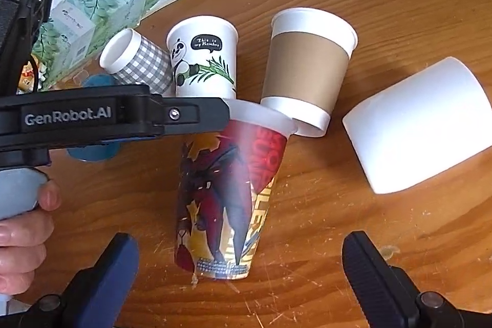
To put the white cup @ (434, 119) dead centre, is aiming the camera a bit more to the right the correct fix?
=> Yes
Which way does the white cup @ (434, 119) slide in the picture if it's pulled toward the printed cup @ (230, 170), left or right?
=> Left
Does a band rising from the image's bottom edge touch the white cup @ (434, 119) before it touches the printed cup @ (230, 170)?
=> No
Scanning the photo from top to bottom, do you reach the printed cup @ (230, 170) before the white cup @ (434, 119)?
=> No
